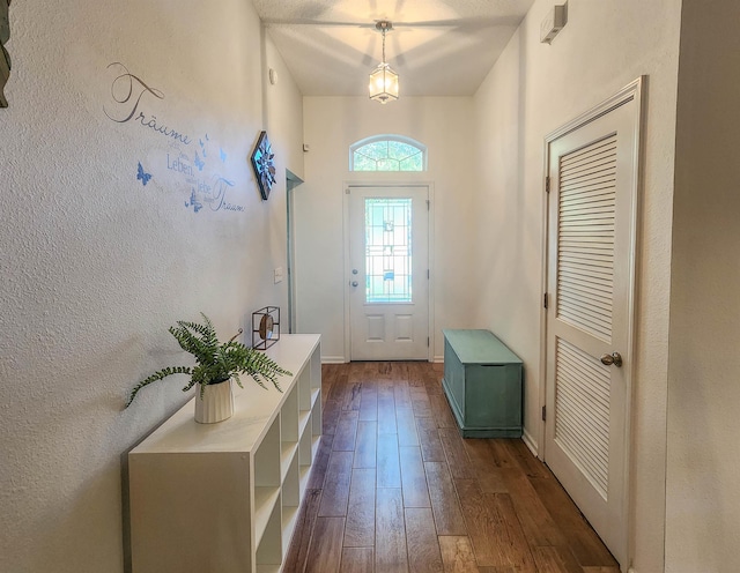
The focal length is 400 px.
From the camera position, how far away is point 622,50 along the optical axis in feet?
5.43

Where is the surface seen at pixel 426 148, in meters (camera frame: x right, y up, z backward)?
(0.63, 1.55, -4.49)

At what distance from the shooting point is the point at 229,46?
2197mm

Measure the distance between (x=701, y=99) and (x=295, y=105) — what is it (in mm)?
3479

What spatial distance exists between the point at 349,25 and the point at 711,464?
3244mm

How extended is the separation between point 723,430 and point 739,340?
0.32 metres

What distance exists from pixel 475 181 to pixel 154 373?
150 inches

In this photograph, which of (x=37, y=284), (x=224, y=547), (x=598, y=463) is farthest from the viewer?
(x=598, y=463)

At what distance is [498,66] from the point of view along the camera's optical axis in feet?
11.3

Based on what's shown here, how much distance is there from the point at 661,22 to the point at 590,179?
0.69 metres

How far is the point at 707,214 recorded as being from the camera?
1378 millimetres

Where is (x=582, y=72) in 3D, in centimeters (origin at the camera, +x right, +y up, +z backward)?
(106, 107, -200)

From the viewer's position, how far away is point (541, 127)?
2539mm

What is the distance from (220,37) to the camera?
2061 millimetres

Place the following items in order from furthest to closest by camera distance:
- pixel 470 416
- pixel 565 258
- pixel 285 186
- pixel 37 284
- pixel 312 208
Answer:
pixel 312 208 > pixel 285 186 > pixel 470 416 > pixel 565 258 > pixel 37 284

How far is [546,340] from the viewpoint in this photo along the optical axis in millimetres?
2506

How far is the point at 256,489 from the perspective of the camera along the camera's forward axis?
166 centimetres

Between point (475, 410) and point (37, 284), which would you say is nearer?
point (37, 284)

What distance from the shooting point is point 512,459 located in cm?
261

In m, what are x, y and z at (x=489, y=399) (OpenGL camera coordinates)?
(0.86, -0.81, -2.89)

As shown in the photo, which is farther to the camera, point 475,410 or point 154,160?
point 475,410

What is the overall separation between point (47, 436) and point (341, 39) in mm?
3205

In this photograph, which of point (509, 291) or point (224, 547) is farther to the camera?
point (509, 291)
